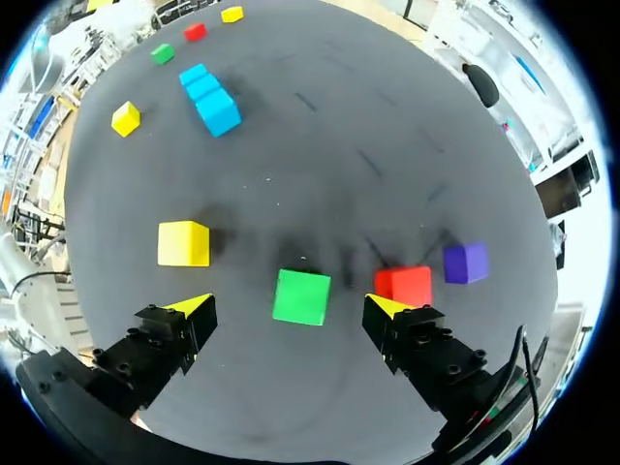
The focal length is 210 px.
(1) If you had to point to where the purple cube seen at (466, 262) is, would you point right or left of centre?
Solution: right
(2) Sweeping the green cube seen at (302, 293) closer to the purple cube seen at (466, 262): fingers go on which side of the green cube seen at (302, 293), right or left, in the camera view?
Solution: left
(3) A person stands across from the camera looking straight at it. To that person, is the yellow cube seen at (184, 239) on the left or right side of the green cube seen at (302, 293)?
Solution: right
